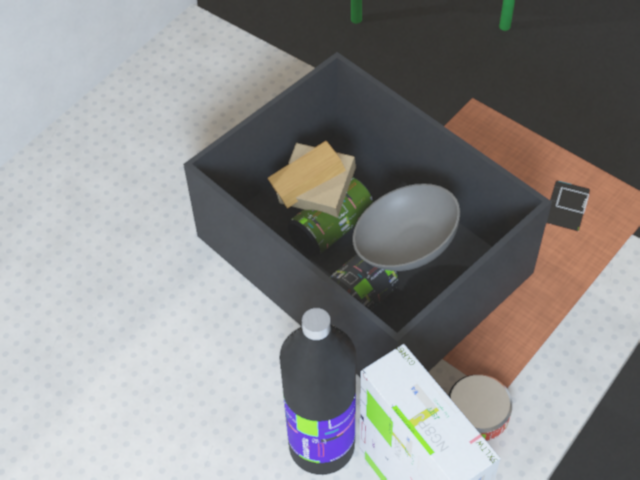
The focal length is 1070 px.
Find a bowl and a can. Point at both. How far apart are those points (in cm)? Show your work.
Bowl: pixel (407, 227), depth ≈ 150.6 cm
Can: pixel (483, 403), depth ≈ 139.5 cm
Gap across the image ≈ 24.8 cm
Depth gap = 150.6 − 139.5 = 11.1 cm
Distance = √(gap across the image² + depth gap²) = √(24.8² + 11.1²) = 27.2 cm
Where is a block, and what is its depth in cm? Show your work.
Location: (306, 173)
Edge pixels: (278, 192), (336, 155)
Apparent size = √((336 − 278)² + (192 − 155)²) = 69 px
Actual size ≈ 9.9 cm
Depth = focal length × actual size ÷ apparent size = 1070 × 9.9 ÷ 69 = 153.5 cm
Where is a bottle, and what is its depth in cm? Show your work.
Location: (319, 394)
Edge pixels: (283, 391), (355, 391)
Apparent size = 355 − 283 = 72 px
Actual size ≈ 8.3 cm
Depth = focal length × actual size ÷ apparent size = 1070 × 8.3 ÷ 72 = 123.3 cm
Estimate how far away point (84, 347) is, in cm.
149.7
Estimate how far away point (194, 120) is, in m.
1.741
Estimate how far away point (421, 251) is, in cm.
146.2
